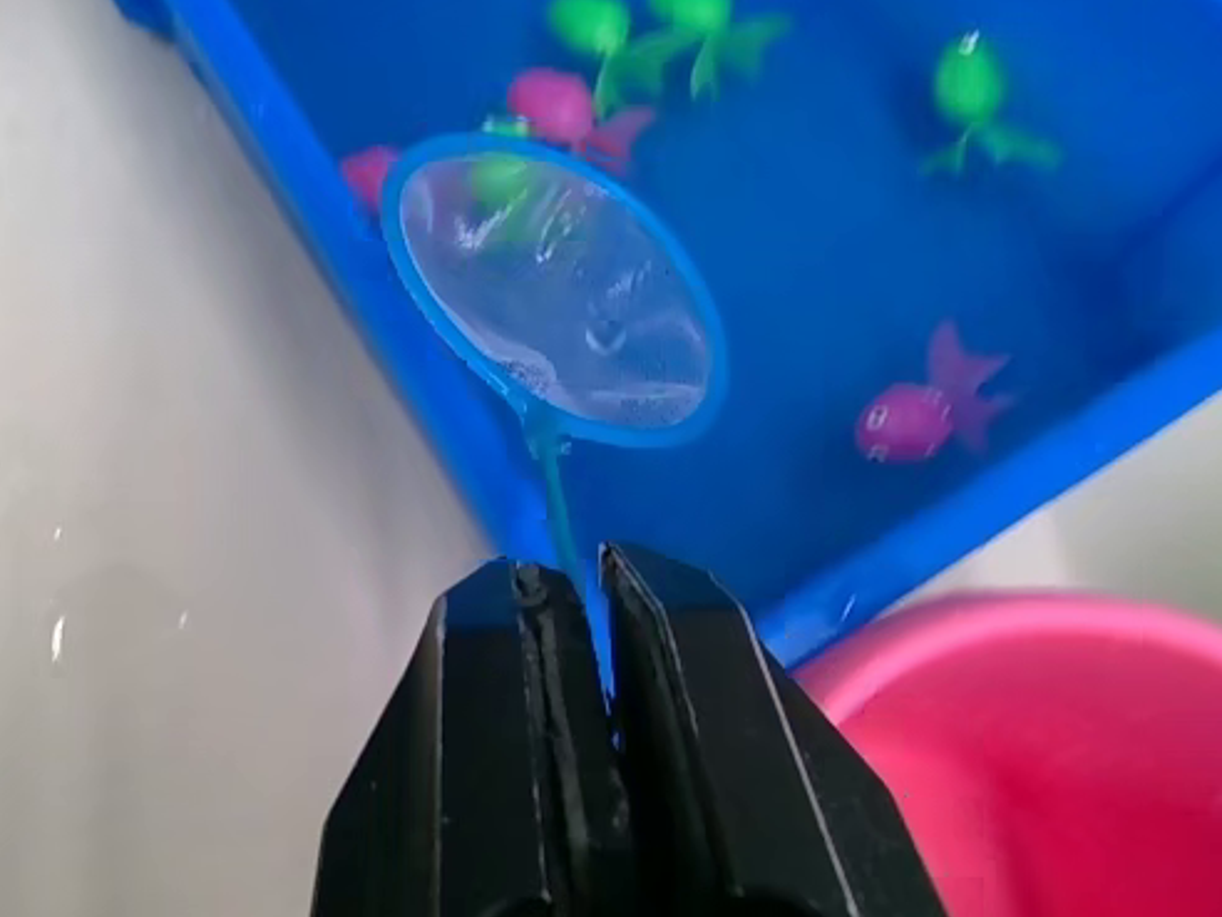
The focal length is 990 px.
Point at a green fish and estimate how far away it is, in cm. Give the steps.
Pixel: (972, 85)
Edges: (983, 39), (993, 163)
Size in pixels = √((993 - 983)² + (163 - 39)²) = 124 px
Real size ≈ 3.3 cm
Distance = focal length × real size / size in pixels = 990 × 3.3 / 124 = 26.3 cm
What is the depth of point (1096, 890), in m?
0.202
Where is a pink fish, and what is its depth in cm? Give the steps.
Pixel: (912, 418)
Edges: (908, 382), (983, 448)
Size in pixels = √((983 - 908)² + (448 - 382)²) = 100 px
Real size ≈ 2.4 cm
Distance = focal length × real size / size in pixels = 990 × 2.4 / 100 = 23.8 cm
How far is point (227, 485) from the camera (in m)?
0.252
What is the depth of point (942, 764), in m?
0.207
